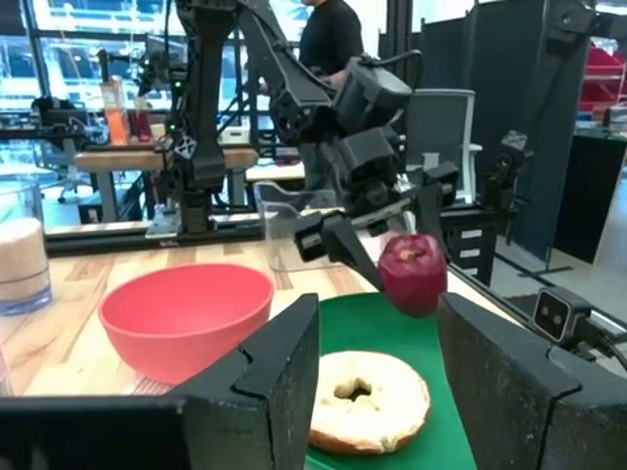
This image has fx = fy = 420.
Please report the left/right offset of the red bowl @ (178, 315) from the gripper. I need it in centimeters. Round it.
For the red bowl @ (178, 315): 18 centimeters to the left.

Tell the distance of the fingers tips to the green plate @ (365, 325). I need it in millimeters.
It measures 343 millimeters.

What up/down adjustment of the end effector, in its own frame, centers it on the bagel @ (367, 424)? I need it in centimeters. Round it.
For the arm to point straight at the bagel @ (367, 424), its up/down shift in the gripper's frame is 17 centimeters down.

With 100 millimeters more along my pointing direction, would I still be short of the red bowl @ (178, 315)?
yes

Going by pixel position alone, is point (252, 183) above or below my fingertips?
In the photo, point (252, 183) is above the fingertips.

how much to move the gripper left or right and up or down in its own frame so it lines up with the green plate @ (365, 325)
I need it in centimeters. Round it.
To center the green plate @ (365, 325) on the tool axis, the gripper moves 1 centimeter to the right and 18 centimeters down.

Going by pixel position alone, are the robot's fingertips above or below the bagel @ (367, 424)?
In the photo, the robot's fingertips are above the bagel @ (367, 424).

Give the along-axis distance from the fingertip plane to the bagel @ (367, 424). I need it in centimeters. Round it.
Around 13 centimeters forward.

